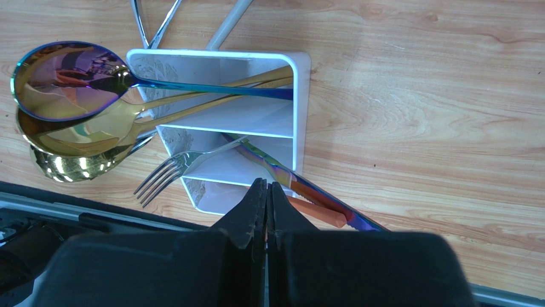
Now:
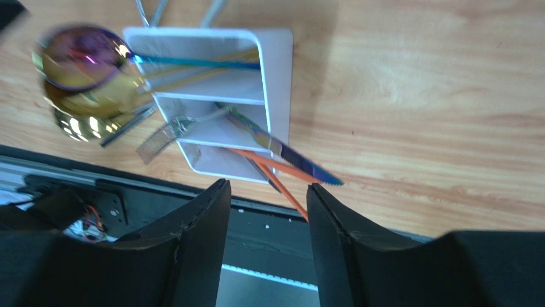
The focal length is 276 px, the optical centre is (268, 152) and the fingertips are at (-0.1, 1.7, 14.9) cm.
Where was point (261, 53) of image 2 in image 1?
[298, 79]
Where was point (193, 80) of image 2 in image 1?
[202, 109]
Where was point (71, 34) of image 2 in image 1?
[60, 54]
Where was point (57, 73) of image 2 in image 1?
[36, 101]
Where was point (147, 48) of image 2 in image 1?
[151, 71]
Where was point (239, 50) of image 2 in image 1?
[251, 74]
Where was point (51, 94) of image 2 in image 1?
[26, 129]
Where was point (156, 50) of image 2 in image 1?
[162, 74]
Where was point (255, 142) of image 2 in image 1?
[272, 178]
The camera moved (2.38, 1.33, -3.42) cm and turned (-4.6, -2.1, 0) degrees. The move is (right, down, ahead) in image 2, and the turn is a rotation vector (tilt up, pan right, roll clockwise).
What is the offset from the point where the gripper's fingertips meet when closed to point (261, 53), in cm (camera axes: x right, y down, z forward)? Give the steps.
Same point in image 1: (298, 79)
Lens distortion: small
Without the rotation = (298, 79) rotated by (4.6, 2.1, 0) degrees = (309, 54)
Disparity in x = 309 - 261 = 48 px
Pixels from centre = 309 - 268 = 41 px
Depth = (focal length * move right - pixels from centre * move ahead) / disparity = (276 * 2.38 - 41 * (-3.42)) / 48 = (656.88 - (-140.22)) / 48 = 797.1 / 48 = 16.6 cm
Right of the camera = (x - centre x) * depth / focal length = (261 - 268) * 16.6 / 276 = -0.4 cm
Down from the camera = (y - centre y) * depth / focal length = (53 - 152) * 16.6 / 276 = -6.0 cm
From the fingertips = (right, down, depth) - fingertips = (-0.4, -6.0, 16.6) - (-0.1, 1.7, 14.9) = (-0.3, -7.7, 1.7) cm
Between the fingers? no
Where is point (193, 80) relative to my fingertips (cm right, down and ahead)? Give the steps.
Same point in image 1: (202, 109)
Lens distortion: small
Without the rotation = (202, 109) rotated by (4.6, 2.1, 0) degrees = (212, 86)
Disparity in x = 212 - 193 = 19 px
Pixels from centre = 212 - 268 = -56 px
Depth = (focal length * move right - pixels from centre * move ahead) / disparity = (276 * 2.38 - (-56) * (-3.42)) / 19 = (656.88 - 191.52) / 19 = 465.36 / 19 = 24.5 cm
Right of the camera = (x - centre x) * depth / focal length = (193 - 268) * 24.5 / 276 = -6.7 cm
Down from the camera = (y - centre y) * depth / focal length = (80 - 152) * 24.5 / 276 = -6.4 cm
From the fingertips = (right, down, depth) - fingertips = (-6.7, -6.4, 24.5) - (-0.1, 1.7, 14.9) = (-6.6, -8.1, 9.6) cm
Between the fingers? no
